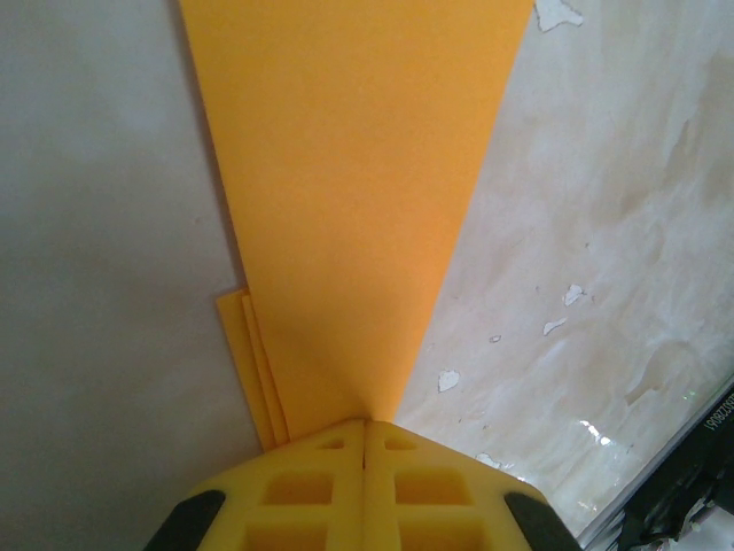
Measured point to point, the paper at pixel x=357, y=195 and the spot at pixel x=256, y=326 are 26 mm apart.
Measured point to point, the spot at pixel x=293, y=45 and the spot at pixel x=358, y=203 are 25 mm apart.
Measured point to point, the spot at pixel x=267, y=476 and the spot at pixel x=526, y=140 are 80 mm apart.
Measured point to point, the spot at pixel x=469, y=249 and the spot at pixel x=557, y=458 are 109 mm apart.
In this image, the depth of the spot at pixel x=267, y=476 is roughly 70 mm.
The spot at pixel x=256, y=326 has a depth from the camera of 70 mm.
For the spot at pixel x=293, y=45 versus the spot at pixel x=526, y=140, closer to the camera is the spot at pixel x=293, y=45.
